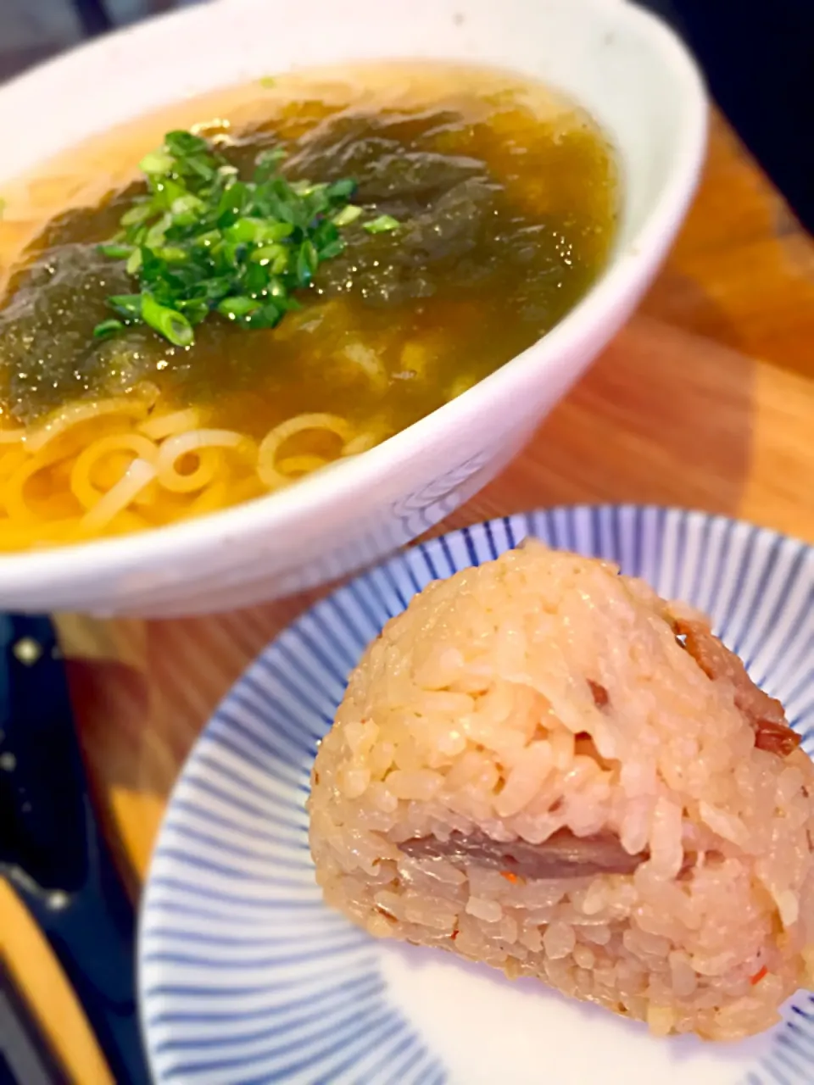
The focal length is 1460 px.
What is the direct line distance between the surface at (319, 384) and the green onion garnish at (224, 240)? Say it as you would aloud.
forty-two millimetres
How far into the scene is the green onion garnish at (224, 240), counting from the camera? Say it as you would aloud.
three hundred one millimetres
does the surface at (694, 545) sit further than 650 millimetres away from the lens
no
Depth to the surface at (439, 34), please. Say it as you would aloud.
three hundred fifty-two millimetres
